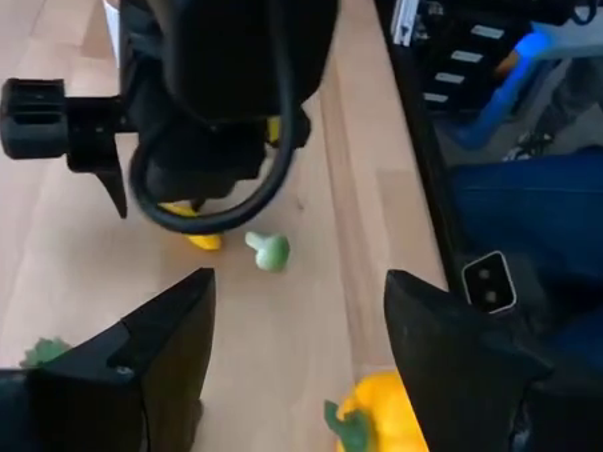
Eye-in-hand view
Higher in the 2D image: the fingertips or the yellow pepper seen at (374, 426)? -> The fingertips are higher in the 2D image.
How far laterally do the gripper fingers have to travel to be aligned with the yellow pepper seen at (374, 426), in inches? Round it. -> Around 2 in to the right.
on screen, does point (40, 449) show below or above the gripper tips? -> Point (40, 449) appears below the gripper tips in the 2D image.
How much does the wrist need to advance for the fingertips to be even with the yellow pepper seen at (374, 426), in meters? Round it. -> Around 0.09 m forward.
